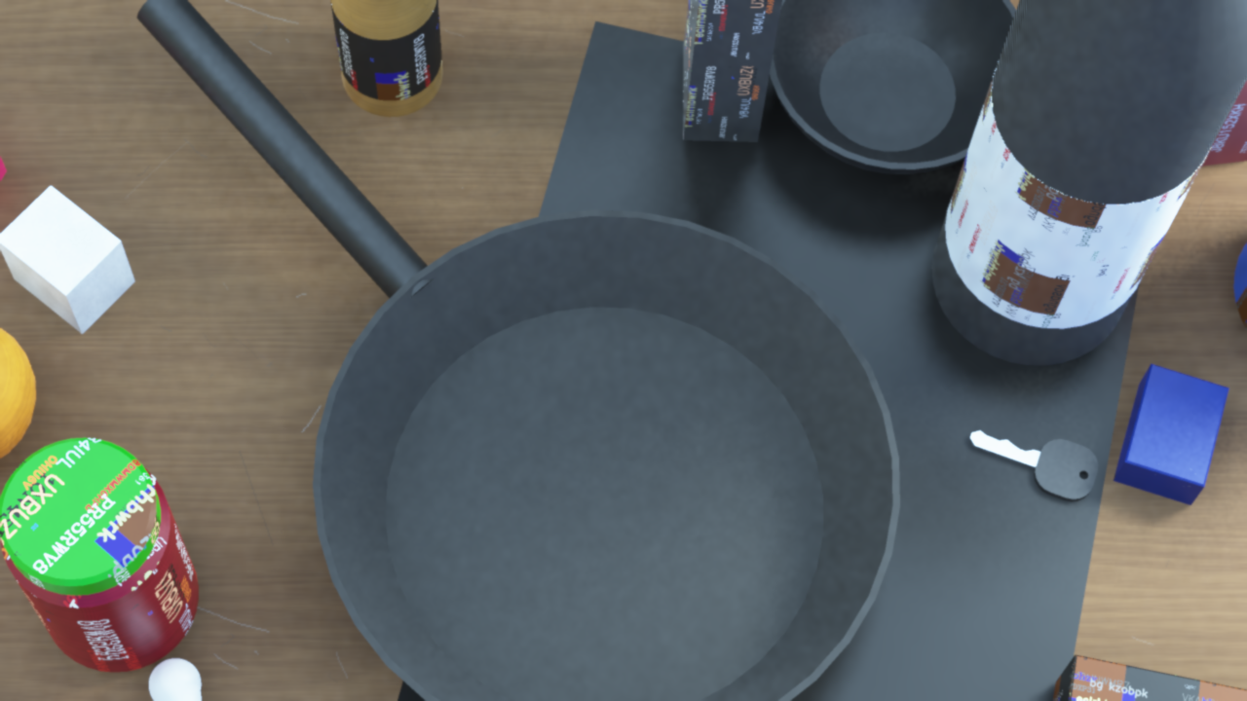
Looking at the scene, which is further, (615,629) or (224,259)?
(224,259)

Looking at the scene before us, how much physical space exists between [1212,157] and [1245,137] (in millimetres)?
19

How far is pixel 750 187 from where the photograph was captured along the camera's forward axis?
1101mm

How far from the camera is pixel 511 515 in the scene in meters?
1.030

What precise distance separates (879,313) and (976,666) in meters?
0.164

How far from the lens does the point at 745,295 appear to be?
104.8cm

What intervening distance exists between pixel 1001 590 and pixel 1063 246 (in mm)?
156

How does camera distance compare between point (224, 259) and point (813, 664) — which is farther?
point (224, 259)

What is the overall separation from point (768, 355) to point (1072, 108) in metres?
0.221

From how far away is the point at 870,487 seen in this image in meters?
1.010

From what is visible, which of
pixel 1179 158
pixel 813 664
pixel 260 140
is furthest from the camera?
pixel 260 140

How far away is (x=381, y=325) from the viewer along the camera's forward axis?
1021 mm

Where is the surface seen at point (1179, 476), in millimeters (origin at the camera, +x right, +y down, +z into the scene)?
(234, 53, 1025)

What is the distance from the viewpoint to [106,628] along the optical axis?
94.2 cm

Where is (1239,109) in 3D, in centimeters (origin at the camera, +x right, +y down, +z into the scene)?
(26.9, -10.5, 106.5)

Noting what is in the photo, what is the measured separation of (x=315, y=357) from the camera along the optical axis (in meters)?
1.061

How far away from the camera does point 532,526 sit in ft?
3.373
